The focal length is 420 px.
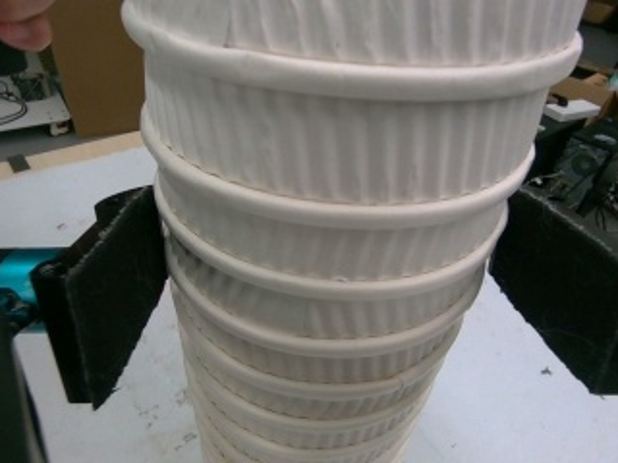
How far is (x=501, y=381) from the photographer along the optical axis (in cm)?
34.8

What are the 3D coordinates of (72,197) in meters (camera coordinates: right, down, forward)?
(-0.281, -0.040, 0.488)

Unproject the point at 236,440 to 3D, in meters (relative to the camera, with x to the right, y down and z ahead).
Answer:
(-0.020, 0.059, 0.116)

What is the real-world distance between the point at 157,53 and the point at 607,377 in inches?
3.73

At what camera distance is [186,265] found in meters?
0.09

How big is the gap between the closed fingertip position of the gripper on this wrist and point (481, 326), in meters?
0.33

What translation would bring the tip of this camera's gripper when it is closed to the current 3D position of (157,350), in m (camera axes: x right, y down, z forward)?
(-0.129, 0.091, 0.227)

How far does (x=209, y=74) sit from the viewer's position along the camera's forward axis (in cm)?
5.7

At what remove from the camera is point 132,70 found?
1.81 metres

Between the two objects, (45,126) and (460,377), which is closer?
(460,377)

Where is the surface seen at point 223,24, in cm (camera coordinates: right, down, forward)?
(-1.1, -2.7, 5.4)

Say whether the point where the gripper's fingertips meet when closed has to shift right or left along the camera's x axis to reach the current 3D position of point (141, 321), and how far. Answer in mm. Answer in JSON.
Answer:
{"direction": "left", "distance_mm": 41}

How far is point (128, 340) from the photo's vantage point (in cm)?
8.5

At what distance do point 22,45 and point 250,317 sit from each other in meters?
0.17

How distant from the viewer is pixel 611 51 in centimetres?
275.1

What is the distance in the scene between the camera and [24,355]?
1.067 feet

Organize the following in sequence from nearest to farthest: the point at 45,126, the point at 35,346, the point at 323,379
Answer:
the point at 323,379 → the point at 35,346 → the point at 45,126

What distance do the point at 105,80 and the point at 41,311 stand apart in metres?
2.04

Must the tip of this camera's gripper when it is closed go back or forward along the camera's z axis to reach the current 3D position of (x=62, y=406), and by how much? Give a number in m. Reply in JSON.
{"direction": "forward", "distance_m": 0.184}

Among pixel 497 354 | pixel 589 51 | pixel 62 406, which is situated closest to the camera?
pixel 62 406

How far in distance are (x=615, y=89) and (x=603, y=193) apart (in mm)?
838

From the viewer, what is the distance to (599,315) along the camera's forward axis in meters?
0.08

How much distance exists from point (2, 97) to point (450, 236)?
255.0 cm

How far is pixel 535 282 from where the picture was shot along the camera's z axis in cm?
9.3

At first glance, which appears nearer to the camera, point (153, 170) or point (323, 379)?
point (323, 379)

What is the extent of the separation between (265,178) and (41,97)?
8.238 feet

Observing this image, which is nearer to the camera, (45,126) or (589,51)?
(45,126)
